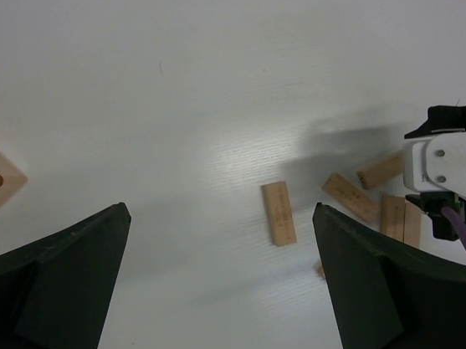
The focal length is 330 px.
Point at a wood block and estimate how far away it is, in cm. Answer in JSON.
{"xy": [341, 189], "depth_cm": 40.2}
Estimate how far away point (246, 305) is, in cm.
38.9
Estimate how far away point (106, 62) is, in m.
0.36
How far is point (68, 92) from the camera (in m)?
0.35
